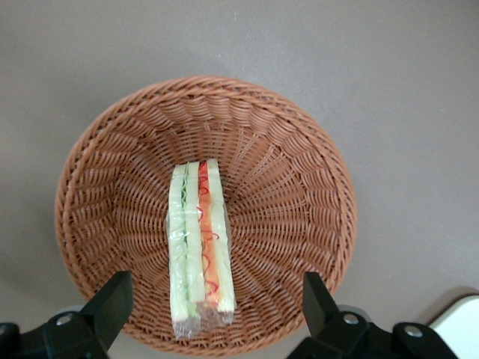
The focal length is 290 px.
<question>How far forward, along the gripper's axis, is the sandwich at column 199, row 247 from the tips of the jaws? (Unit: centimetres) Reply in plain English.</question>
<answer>Moving straight along its axis, the tool tip reaches the level of the sandwich at column 199, row 247 after 7.6 cm.</answer>
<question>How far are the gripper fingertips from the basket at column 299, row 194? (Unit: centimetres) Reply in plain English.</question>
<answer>Straight-line range from the fingertips to the basket at column 299, row 194: 17.9 cm.</answer>
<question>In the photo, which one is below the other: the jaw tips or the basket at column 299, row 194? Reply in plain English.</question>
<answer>In the photo, the jaw tips are below the basket at column 299, row 194.</answer>
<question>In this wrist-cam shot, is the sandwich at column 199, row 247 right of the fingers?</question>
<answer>nope</answer>
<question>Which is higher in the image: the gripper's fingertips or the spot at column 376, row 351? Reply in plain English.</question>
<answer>In the image, the gripper's fingertips appear higher than the spot at column 376, row 351.</answer>
